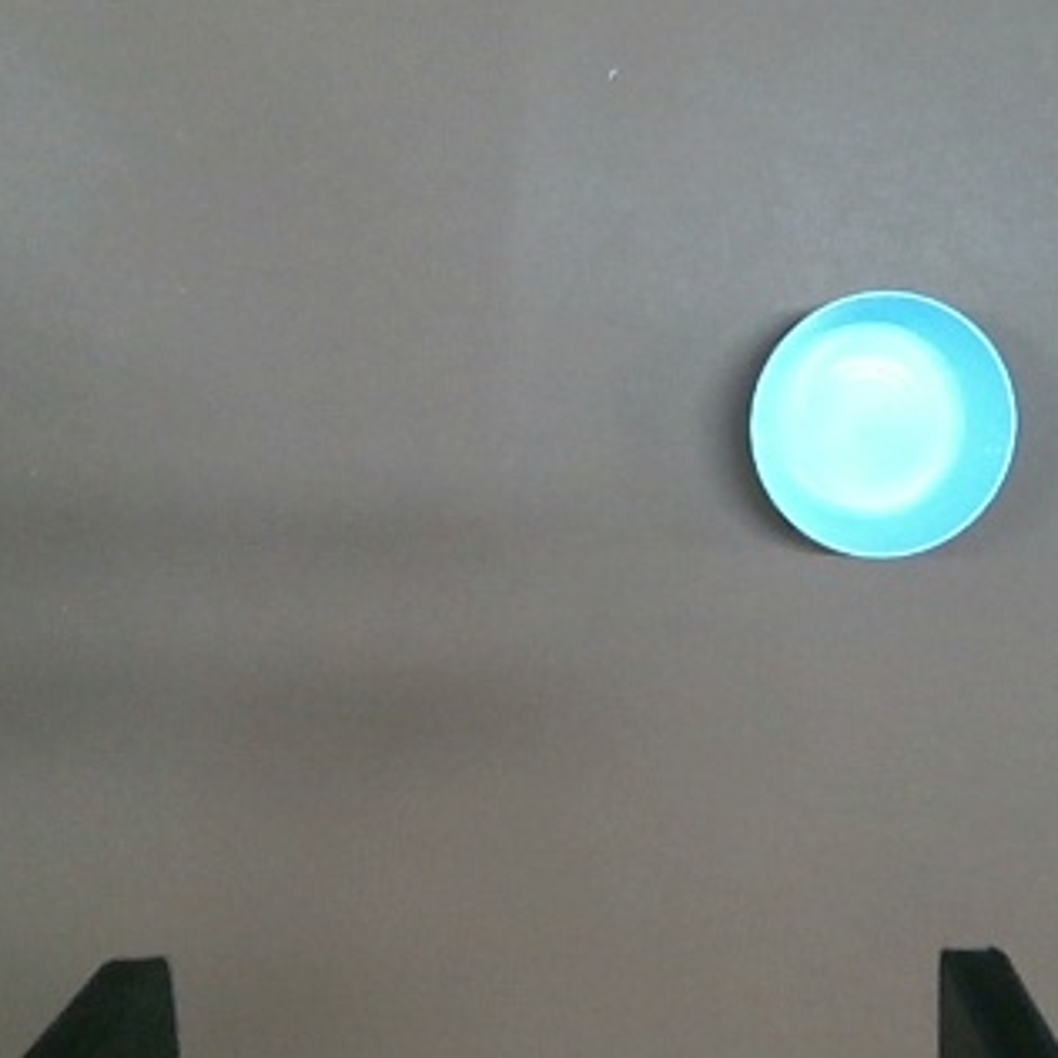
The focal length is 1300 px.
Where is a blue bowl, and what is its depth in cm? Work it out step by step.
Position in the image: (885, 396)
Edge pixels: (751, 425), (1016, 425)
Span in the image = 1016 - 751 = 265 px
Physical span ≈ 12.2 cm
Depth = focal length · physical span / span in the image = 1300 · 12.2 / 265 = 59.8 cm
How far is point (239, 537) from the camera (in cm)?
63.1
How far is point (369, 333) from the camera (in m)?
0.620
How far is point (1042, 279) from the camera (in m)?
0.621
